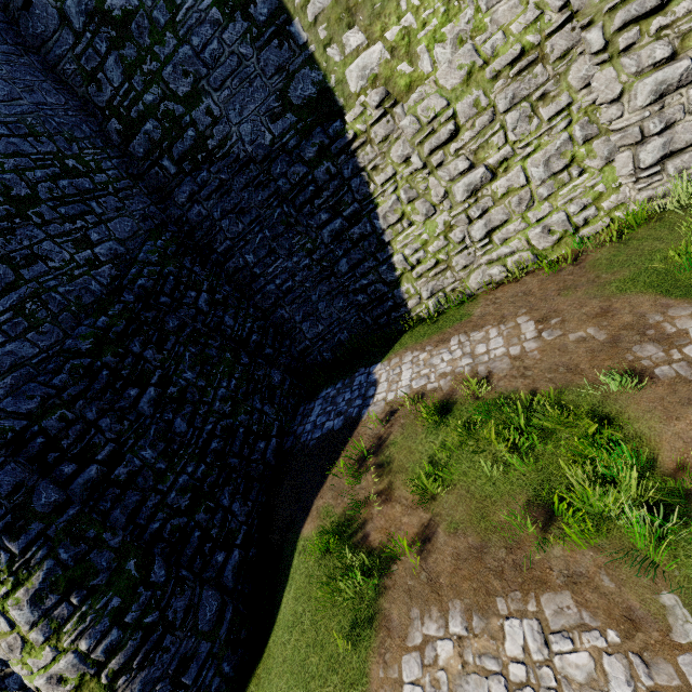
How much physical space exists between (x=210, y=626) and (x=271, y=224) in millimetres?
9301

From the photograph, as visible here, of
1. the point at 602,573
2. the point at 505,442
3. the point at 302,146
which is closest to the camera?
the point at 602,573

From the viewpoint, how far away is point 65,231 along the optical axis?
7.77 metres

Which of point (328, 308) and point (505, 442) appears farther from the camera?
point (328, 308)

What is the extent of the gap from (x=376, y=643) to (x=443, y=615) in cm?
101

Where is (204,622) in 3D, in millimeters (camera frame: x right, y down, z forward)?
(-2256, 4416, 5531)

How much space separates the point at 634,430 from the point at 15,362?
32.2 ft

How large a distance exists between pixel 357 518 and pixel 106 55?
12.5 meters

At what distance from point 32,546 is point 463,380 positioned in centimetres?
693

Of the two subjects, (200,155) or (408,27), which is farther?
(200,155)

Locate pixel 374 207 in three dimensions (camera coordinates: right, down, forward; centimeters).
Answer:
(77, -373, 929)

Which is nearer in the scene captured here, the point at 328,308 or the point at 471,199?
the point at 471,199

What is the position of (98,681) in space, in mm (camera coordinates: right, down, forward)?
(-3325, 4518, 4656)

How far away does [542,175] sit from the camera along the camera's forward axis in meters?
8.00

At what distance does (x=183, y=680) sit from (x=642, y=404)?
25.0 ft

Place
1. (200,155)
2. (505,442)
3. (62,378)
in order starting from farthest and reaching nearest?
1. (200,155)
2. (62,378)
3. (505,442)

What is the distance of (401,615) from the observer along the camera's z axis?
4664mm

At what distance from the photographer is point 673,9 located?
6.42 metres

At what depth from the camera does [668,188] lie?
288 inches

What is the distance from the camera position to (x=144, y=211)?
9.91m

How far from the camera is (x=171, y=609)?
5.30 m

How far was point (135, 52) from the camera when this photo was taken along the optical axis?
8.71 meters

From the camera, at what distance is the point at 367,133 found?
8.62 m
